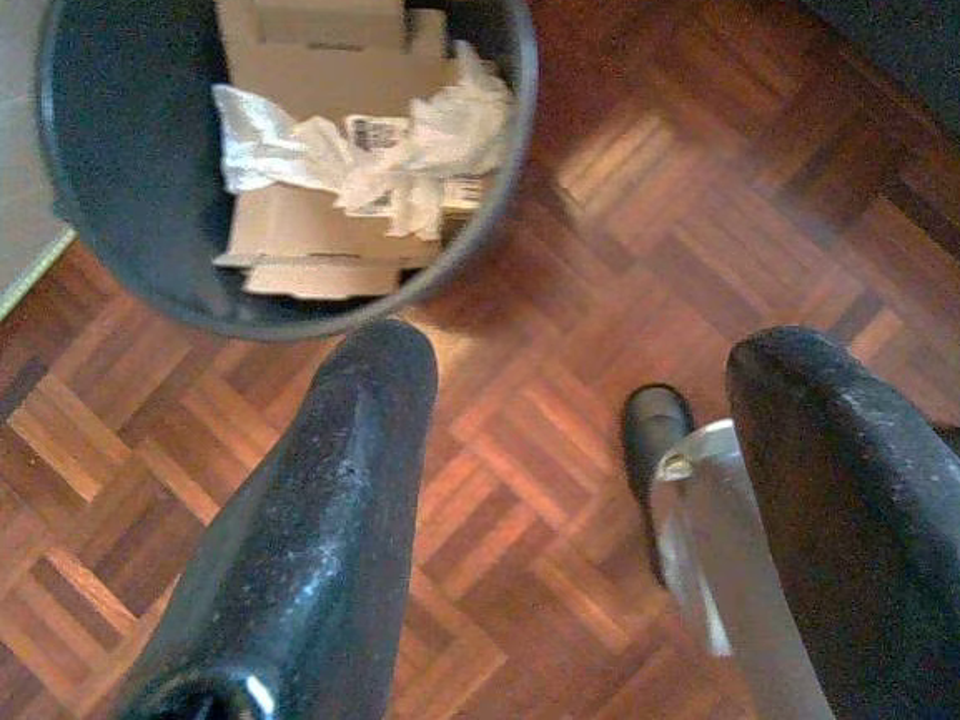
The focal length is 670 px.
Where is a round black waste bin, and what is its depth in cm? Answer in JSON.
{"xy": [130, 47], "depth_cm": 44.7}
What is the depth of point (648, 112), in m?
0.650
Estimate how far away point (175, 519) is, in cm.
68.1
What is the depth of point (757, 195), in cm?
64.1
